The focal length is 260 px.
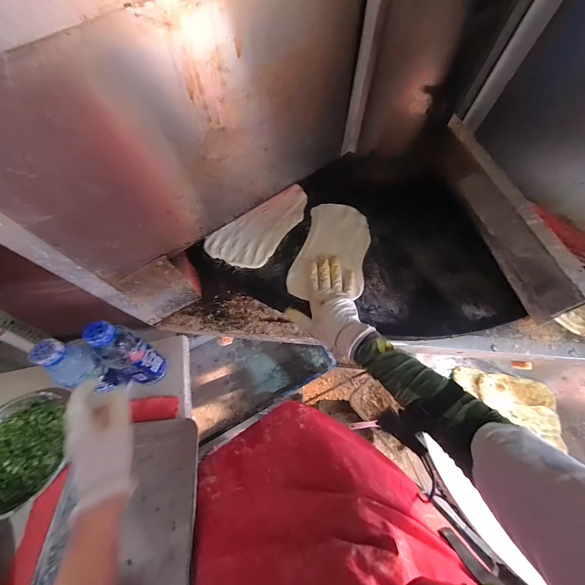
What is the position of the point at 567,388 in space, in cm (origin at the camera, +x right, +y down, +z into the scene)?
(84.4, 29.6, 81.3)

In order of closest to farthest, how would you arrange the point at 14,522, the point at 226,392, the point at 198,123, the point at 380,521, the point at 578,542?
1. the point at 578,542
2. the point at 198,123
3. the point at 380,521
4. the point at 14,522
5. the point at 226,392

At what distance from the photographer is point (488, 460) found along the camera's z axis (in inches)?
10.67

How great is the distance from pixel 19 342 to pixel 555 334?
5.328 feet

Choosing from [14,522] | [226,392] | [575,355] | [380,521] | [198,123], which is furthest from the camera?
[226,392]

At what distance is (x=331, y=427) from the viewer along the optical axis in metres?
0.562

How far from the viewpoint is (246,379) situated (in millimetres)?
865

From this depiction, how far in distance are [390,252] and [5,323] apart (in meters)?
1.564

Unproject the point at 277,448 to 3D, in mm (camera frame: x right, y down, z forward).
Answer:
(-30, 315, 536)

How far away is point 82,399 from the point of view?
35.3 cm

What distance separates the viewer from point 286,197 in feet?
1.949

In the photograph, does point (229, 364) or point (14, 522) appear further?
point (229, 364)

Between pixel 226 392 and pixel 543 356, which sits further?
pixel 226 392

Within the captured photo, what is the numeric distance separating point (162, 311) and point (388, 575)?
538mm

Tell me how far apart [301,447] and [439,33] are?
0.707 m

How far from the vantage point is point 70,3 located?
186mm

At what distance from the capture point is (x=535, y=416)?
787mm

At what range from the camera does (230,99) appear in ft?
0.998

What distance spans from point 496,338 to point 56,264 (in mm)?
761

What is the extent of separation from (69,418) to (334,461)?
41.6 centimetres

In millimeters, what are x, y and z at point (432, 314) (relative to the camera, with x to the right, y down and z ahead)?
(268, 42, 507)

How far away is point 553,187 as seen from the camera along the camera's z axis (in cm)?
48.8

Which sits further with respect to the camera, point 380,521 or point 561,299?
point 380,521
